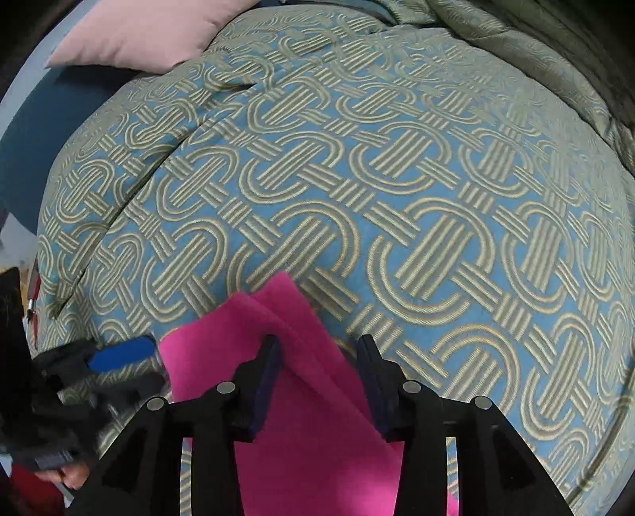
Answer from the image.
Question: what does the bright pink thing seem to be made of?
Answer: soft fabric, maybe fleece

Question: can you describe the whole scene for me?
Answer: two black grippers are working over a bed or similar soft surface covered in a shiny blue and gold patterned cover, with a bright pink cloth between their fingers. a pale pink pillow and a dark blue one sit at the top left. part of another black device with a blue piece is at the left edge, near a bit of someone's hand.

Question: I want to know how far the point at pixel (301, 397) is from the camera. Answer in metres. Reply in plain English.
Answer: In this image, the depth of the point at pixel (301, 397) is roughly 0.126 m.

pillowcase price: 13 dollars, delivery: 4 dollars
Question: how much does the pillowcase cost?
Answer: 13 dollars

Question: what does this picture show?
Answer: it's a close view of black gripper fingers around a piece of pink cloth on top of a patterned bedspread.

